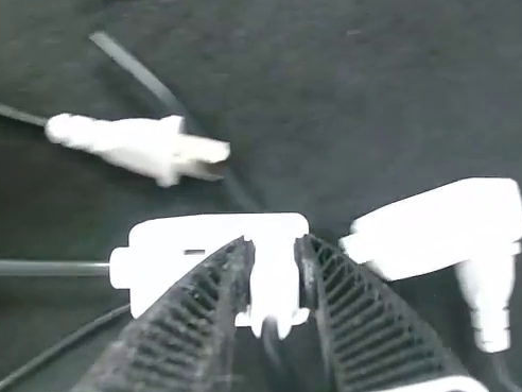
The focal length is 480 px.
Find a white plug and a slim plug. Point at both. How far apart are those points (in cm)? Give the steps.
White plug: pixel (275, 285), depth ≈ 12.2 cm
Slim plug: pixel (135, 140), depth ≈ 14.8 cm
Difference across the image ≈ 5.9 cm
Depth difference = 14.8 - 12.2 = 2.6 cm
Straight-line distance = sqrt(difference across the image^2 + depth difference^2) = sqrt(5.9^2 + 2.6^2) = 6.4 cm
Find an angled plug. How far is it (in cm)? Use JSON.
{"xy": [442, 227], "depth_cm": 15.8}
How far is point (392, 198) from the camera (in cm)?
18.0
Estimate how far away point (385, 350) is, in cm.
9.0
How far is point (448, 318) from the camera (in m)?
0.184
